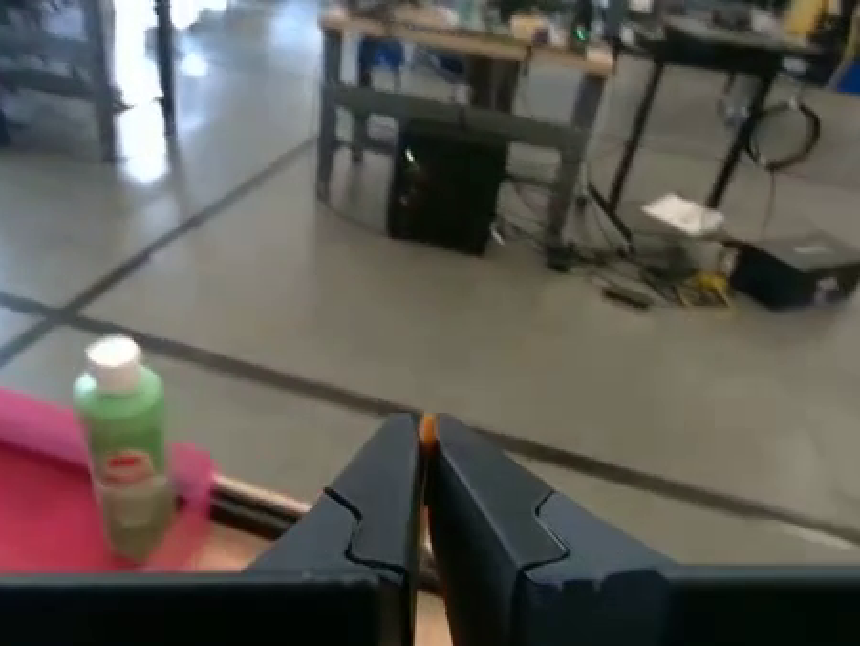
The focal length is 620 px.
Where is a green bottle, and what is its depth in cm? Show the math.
Pixel: (117, 390)
Edge pixels: (91, 456), (163, 440)
Size in the image = √((163 - 91)² + (456 - 440)²) = 74 px
True size ≈ 4.2 cm
Distance = focal length · true size / size in the image = 620 · 4.2 / 74 = 35.2 cm
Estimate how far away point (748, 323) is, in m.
2.532
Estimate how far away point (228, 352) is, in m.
2.021
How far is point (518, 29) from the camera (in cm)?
264.4
